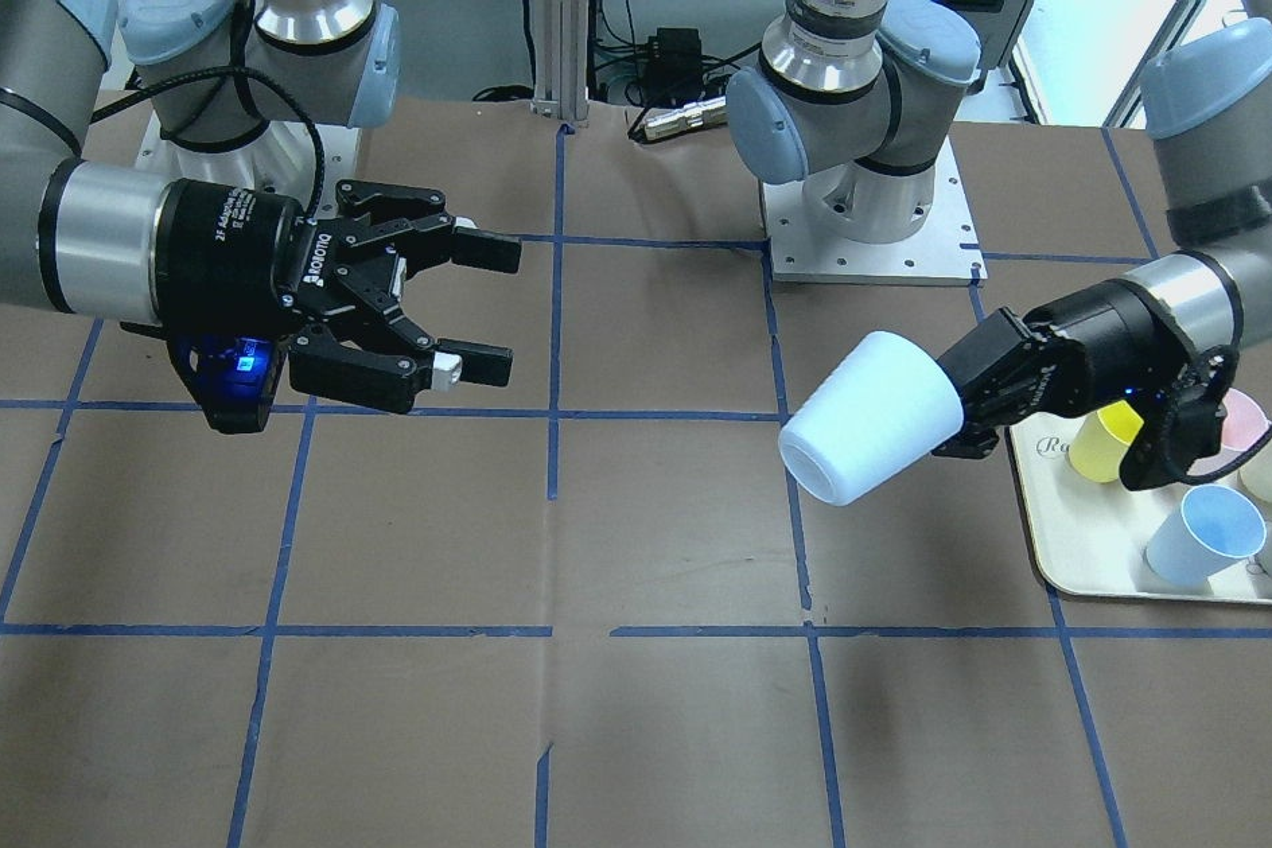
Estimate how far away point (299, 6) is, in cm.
85.3
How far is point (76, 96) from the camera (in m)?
0.473
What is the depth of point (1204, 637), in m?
0.877
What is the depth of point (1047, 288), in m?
1.090
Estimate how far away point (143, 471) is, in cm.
91.1
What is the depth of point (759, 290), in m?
1.061
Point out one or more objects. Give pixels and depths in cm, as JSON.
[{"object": "black power adapter", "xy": [670, 63], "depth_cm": 226.4}, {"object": "aluminium frame post", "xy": [560, 27], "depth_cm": 109.2}]
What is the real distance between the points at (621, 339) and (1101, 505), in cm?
52.3
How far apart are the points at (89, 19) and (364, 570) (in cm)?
50.5
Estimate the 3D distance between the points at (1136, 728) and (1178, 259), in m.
0.448
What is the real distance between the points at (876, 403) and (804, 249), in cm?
61.3
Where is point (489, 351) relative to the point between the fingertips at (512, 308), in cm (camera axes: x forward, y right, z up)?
-3.9, -0.7, -2.9
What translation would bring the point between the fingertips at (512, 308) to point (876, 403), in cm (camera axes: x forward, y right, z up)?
1.7, 20.1, -4.9
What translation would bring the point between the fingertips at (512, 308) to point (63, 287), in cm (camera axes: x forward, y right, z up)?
-6.1, -20.5, -0.2
